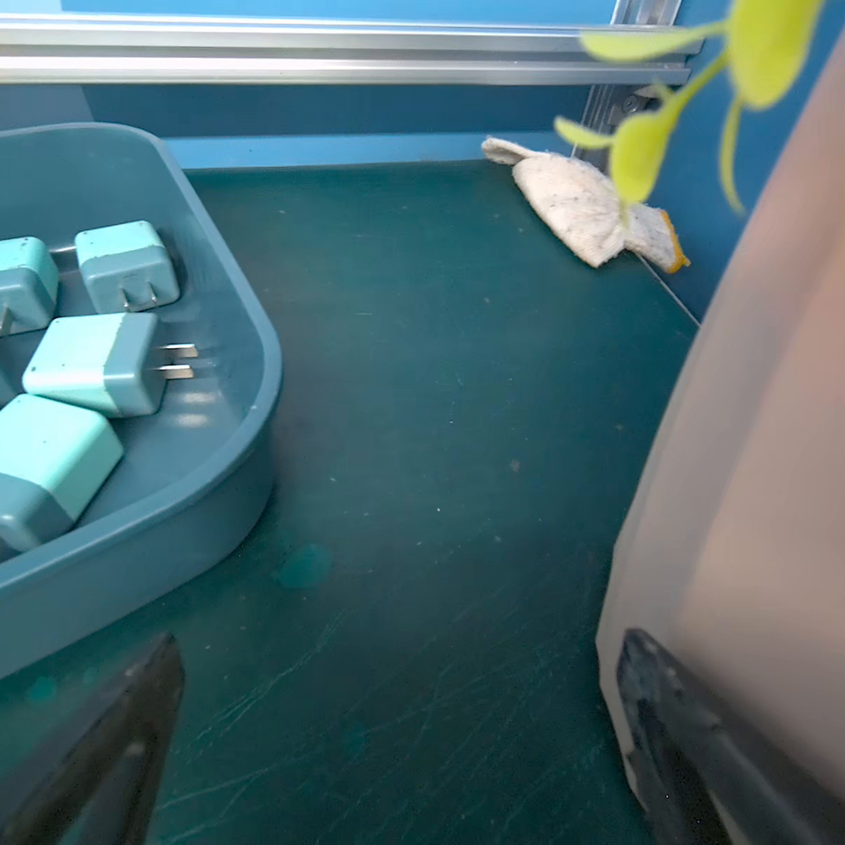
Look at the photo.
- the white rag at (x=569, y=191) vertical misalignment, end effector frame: Up by 6.0 centimeters.
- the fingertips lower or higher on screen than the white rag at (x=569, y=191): Lower.
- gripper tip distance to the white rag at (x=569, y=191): 34.9 centimeters.
